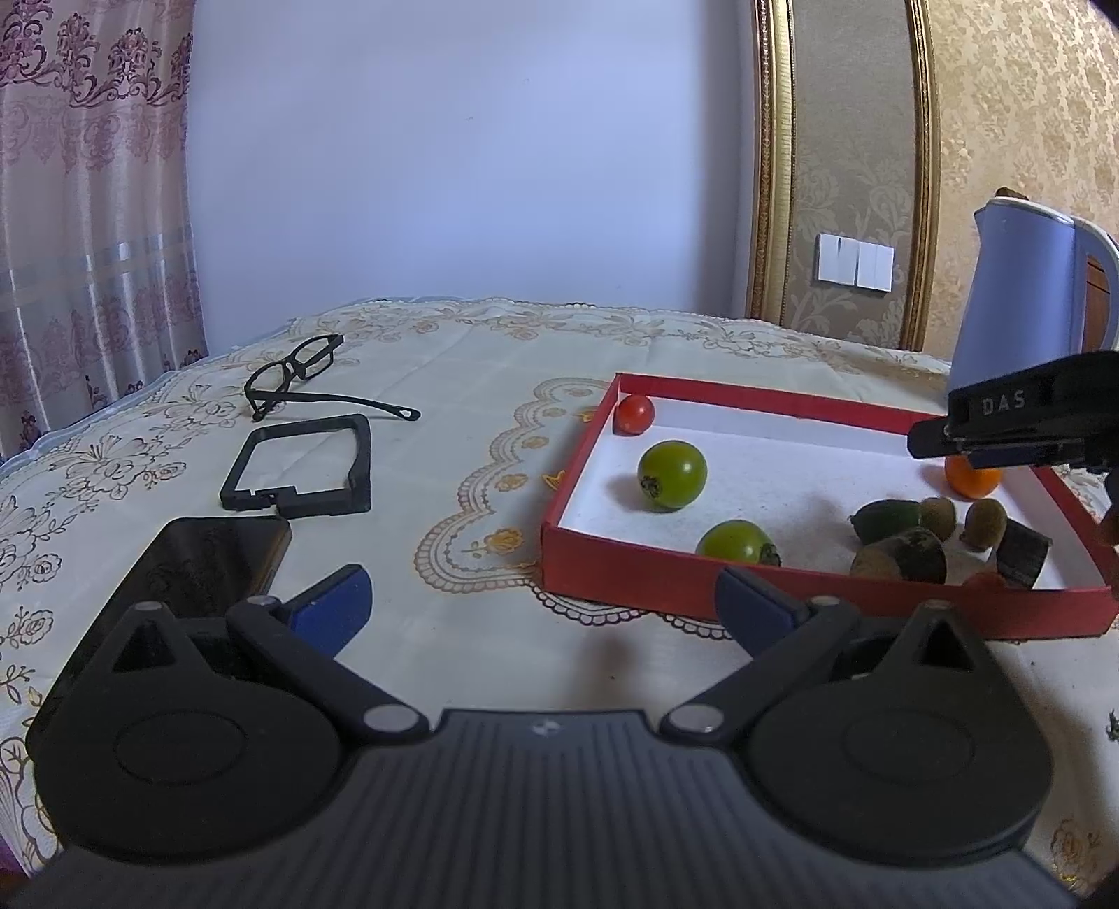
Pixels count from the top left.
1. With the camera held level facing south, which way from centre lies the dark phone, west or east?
east
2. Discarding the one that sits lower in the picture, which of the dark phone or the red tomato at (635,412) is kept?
the red tomato
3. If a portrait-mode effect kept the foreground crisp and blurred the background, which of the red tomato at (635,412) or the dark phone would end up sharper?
the dark phone
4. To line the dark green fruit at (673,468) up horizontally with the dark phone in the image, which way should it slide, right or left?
left
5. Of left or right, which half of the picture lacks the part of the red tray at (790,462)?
left
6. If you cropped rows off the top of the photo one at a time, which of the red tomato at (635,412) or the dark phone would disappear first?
the red tomato
